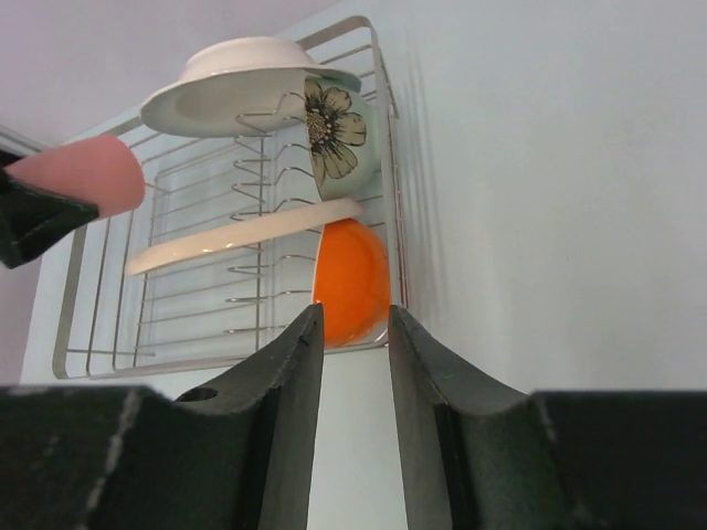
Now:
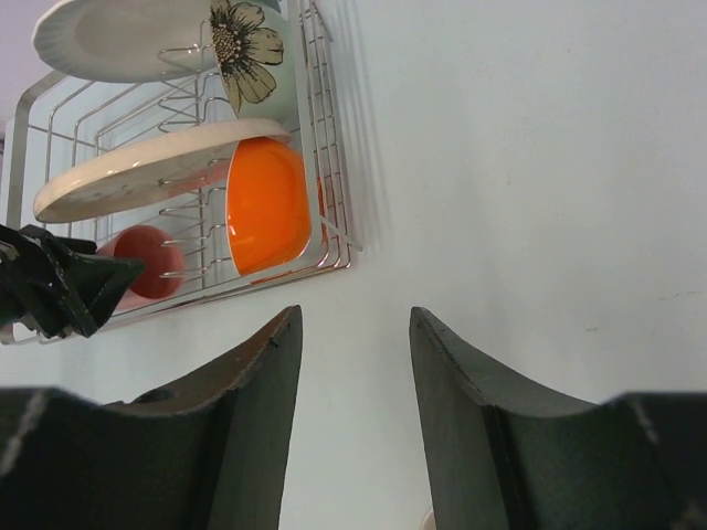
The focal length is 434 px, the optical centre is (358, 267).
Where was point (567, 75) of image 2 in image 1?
[631, 181]
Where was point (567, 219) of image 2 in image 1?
[628, 318]
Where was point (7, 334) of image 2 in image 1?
[56, 368]
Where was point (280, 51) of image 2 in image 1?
[363, 133]
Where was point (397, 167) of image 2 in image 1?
[458, 246]
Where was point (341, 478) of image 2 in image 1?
out of view
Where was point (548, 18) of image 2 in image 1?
[614, 125]
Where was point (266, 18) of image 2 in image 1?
[353, 103]
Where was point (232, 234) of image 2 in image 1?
hidden
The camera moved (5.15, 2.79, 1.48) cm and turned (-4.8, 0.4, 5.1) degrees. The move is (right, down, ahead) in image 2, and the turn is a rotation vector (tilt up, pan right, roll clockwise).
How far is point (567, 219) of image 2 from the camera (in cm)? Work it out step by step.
In image 1: (628, 318)
Lens distortion: small
With the camera's turn undone = (628, 318) rotated by (4.8, -0.4, -5.1) degrees = (625, 258)
Shift in x = 625 − 567 = 58 px
Pixels from centre = 625 − 358 = 267 px
Depth = (focal length × move right − pixels from centre × move ahead) ÷ shift = (434 × 5.15 − 267 × 1.48) ÷ 58 = (2235.1 − 395.16) ÷ 58 = 1839.94 ÷ 58 = 31.7 cm
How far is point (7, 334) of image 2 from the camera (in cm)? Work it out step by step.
In image 1: (56, 368)
Lens distortion: small
With the camera's turn undone = (56, 368) rotated by (4.8, -0.4, -5.1) degrees = (66, 357)
Shift in x = 66 − 7 = 59 px
Pixels from centre = 66 − 358 = -292 px
Depth = (focal length × move right − pixels from centre × move ahead) ÷ shift = (434 × 5.15 − (-292) × 1.48) ÷ 59 = (2235.1 − (-432.16)) ÷ 59 = 2667.26 ÷ 59 = 45.2 cm
